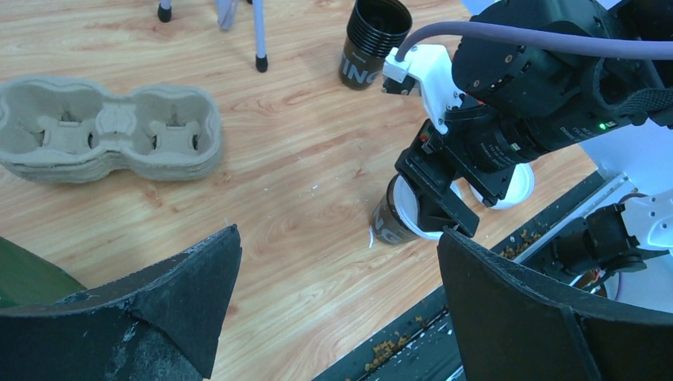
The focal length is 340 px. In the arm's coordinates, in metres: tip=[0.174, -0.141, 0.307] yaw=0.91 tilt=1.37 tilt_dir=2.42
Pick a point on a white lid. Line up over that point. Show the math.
White lid: pixel (405, 200)
Spot straight below the gripper: (270, 317)
Gap right in the picture ≈ 0.125 m
Gap up in the picture ≈ 0.115 m
Picture right, in the arm's axes = (cos(yaw), sin(yaw)) = (cos(0.91), sin(0.91)) = (0.614, 0.790)
Picture up, in the arm's axes = (-sin(yaw), cos(yaw)) = (-0.790, 0.614)
Move = gap right × picture right + gap up × picture up = 0.125 × (0.614, 0.790) + 0.115 × (-0.790, 0.614) = (-0.014, 0.169) m
New position = tip + move = (0.174, -0.141) + (-0.014, 0.169) = (0.160, 0.028) m
Distance to move = √((-0.014)² + 0.169²) = 0.170 m
Already lined up (within 0.02 m)? 0.170 ≥ 0.02, so no
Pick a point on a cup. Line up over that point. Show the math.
Cup: pixel (370, 37)
Spot straight below the gripper: (270, 317)
Gap right in the picture ≈ 0.092 m
Gap up in the picture ≈ 0.368 m
Picture right, in the arm's axes = (cos(yaw), sin(yaw)) = (cos(0.91), sin(0.91)) = (0.614, 0.790)
Picture up, in the arm's axes = (-sin(yaw), cos(yaw)) = (-0.790, 0.614)
Move = gap right × picture right + gap up × picture up = 0.092 × (0.614, 0.790) + 0.368 × (-0.790, 0.614) = (-0.234, 0.299) m
New position = tip + move = (0.174, -0.141) + (-0.234, 0.299) = (-0.060, 0.158) m
Distance to move = √((-0.234)² + 0.299²) = 0.380 m
Already lined up (within 0.02 m)? 0.380 ≥ 0.02, so no
